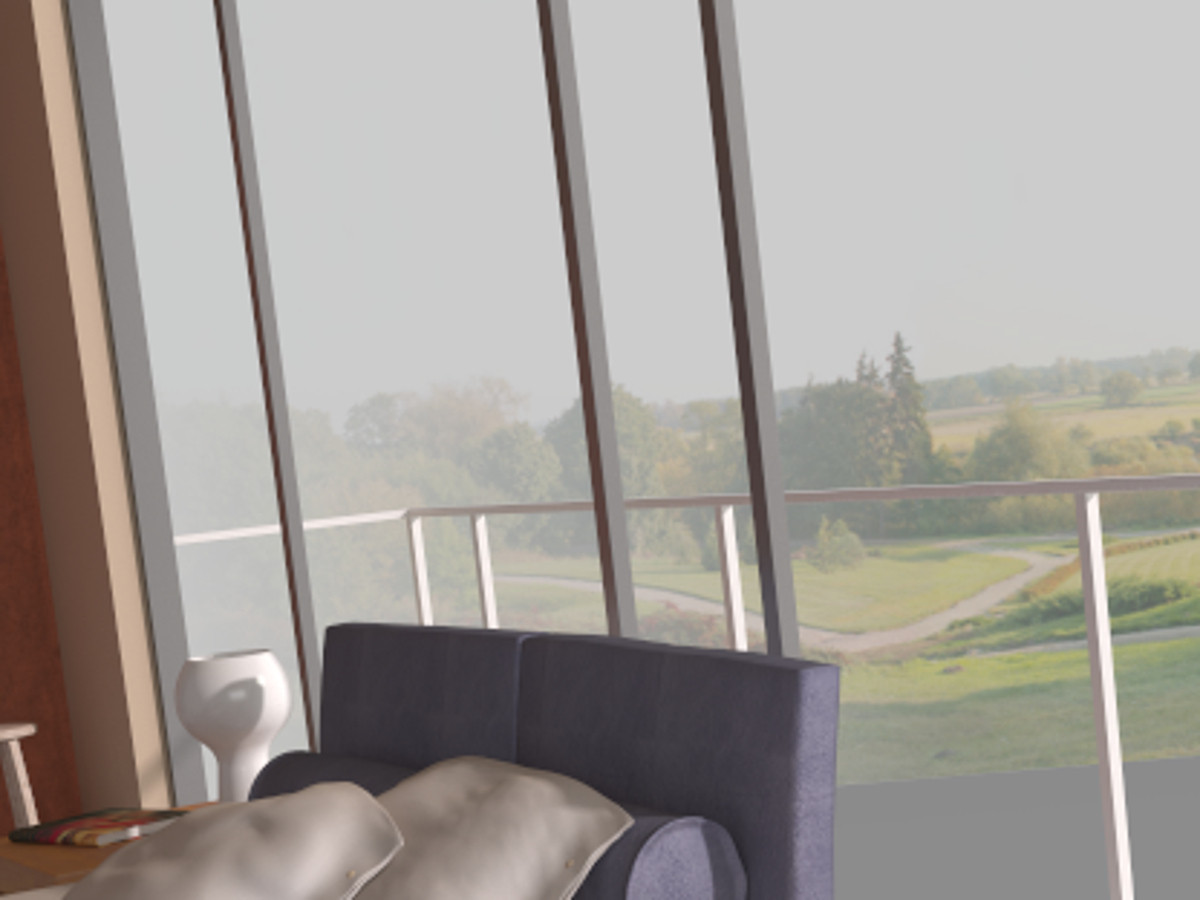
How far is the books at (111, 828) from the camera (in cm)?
510.3
